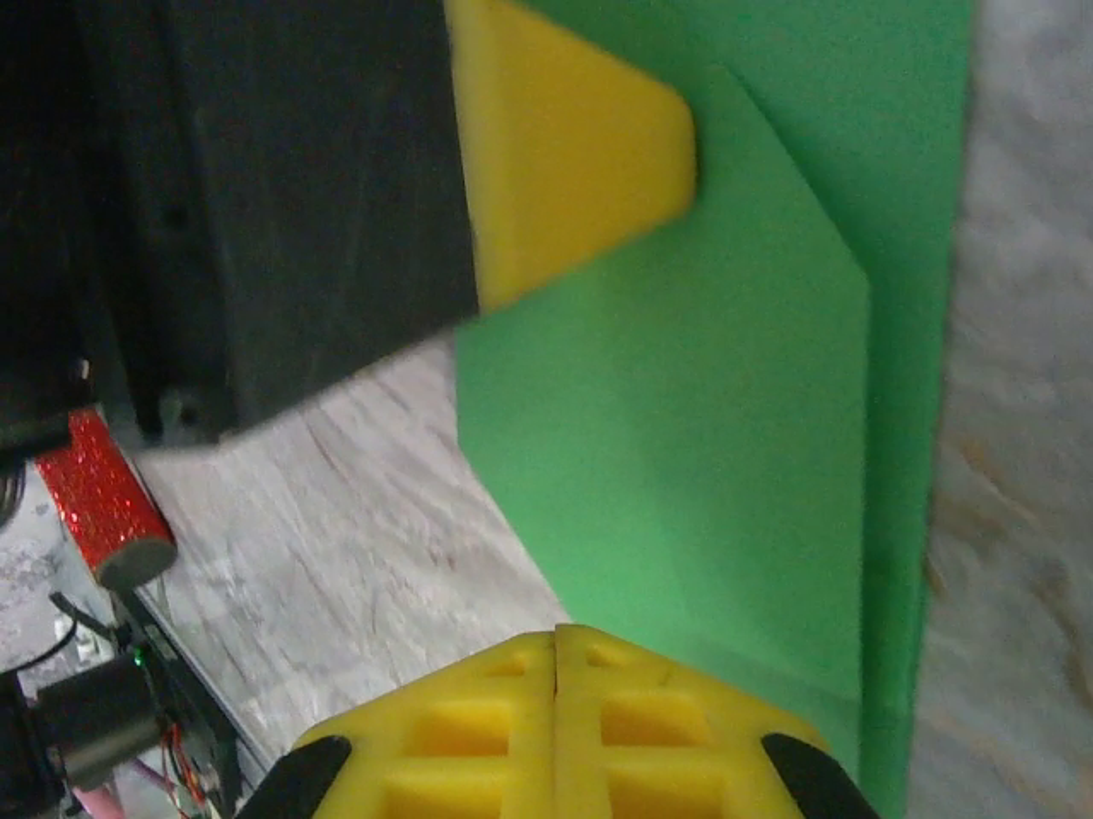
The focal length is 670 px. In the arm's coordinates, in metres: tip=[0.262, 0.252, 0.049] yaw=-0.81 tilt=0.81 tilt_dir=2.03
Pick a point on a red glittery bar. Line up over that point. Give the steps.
Red glittery bar: at (108, 512)
Where the gripper would land: (694, 578)
Gap right in the image ≈ -0.337 m
Gap up in the image ≈ -0.070 m (as if seen from straight overhead; perspective puts the point's pixel above the landing spot)
Image right, in the arm's axes = (cos(yaw), sin(yaw)) = (cos(-0.81), sin(-0.81)) = (0.689, -0.724)
Image up, in the arm's axes = (-sin(yaw), cos(yaw)) = (0.724, 0.689)
Move = gap right × image right + gap up × image up = -0.337 × (0.689, -0.724) + (-0.070) × (0.724, 0.689) = (-0.283, 0.196) m
Goal = tip + move = (0.262, 0.252) + (-0.283, 0.196) = (-0.021, 0.448) m
Distance to move = √((-0.283)² + 0.196²) = 0.344 m
Lined up to begin with (within 0.02 m)? 0.344 ≥ 0.02, so no
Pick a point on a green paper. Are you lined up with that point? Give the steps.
Green paper: at (661, 408)
Where the gripper would land: (694, 578)
Gap right in the image ≈ -0.006 m
Gap up in the image ≈ 0.030 m
Image right, in the arm's axes = (cos(yaw), sin(yaw)) = (cos(-0.81), sin(-0.81)) = (0.689, -0.724)
Image up, in the arm's axes = (-sin(yaw), cos(yaw)) = (0.724, 0.689)
Move = gap right × image right + gap up × image up = -0.006 × (0.689, -0.724) + 0.030 × (0.724, 0.689) = (0.018, 0.025) m
Goal = tip + move = (0.262, 0.252) + (0.018, 0.025) = (0.280, 0.277) m
Distance to move = √(0.018² + 0.025²) = 0.031 m
Lined up (within 0.02 m)? 0.031 ≥ 0.02, so no
